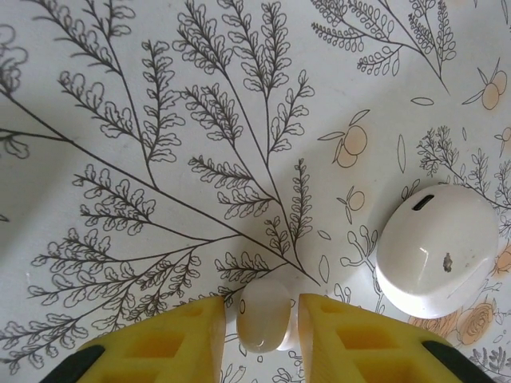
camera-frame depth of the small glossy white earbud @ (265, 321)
I'd estimate 9cm.
